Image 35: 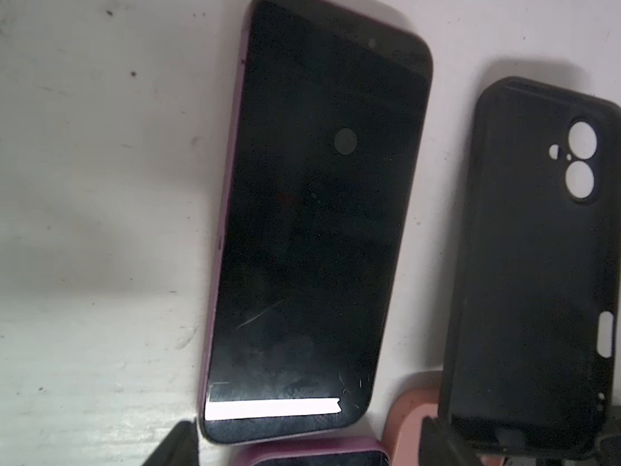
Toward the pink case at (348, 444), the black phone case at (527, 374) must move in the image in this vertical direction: down.
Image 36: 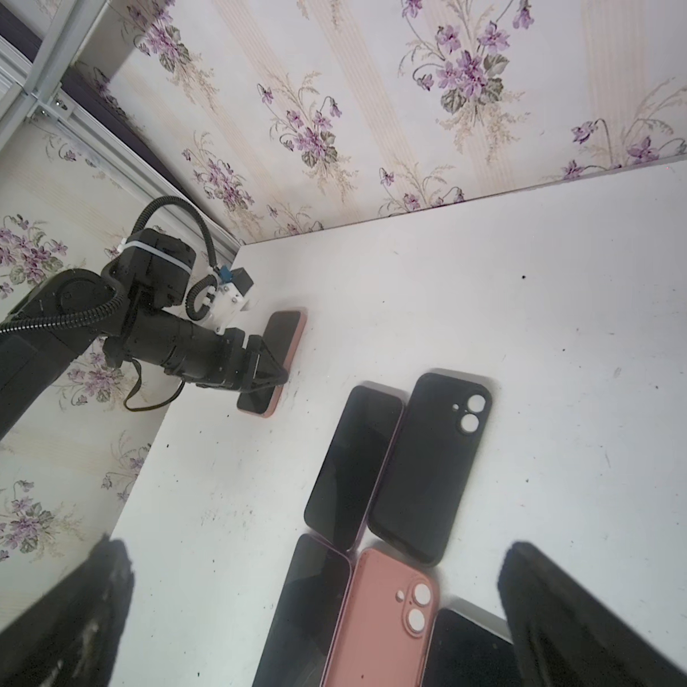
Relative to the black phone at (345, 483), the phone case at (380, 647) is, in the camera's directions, 2.1 cm right, 9.6 cm down and 7.9 cm back.
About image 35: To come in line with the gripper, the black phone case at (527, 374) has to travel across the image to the left.
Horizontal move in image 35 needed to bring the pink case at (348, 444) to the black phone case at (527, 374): right.
